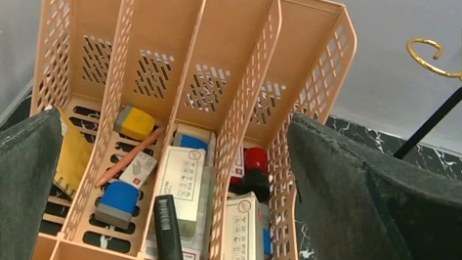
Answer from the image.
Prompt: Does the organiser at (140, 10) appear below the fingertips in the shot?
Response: No.

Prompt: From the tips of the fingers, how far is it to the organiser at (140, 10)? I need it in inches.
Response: 13.8 in, roughly.

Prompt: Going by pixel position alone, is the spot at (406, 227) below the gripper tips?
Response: Yes.

